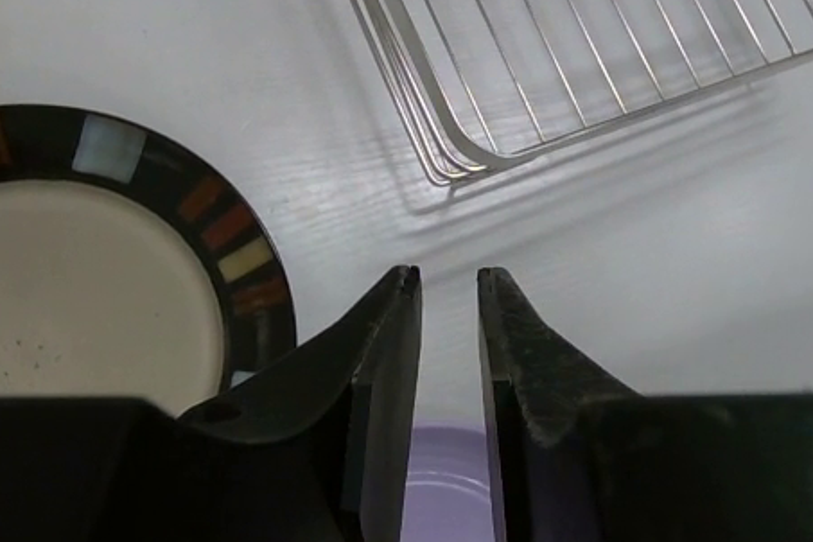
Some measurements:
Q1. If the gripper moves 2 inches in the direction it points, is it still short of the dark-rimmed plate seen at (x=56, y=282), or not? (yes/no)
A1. Yes.

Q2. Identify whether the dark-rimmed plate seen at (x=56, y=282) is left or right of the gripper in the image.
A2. left

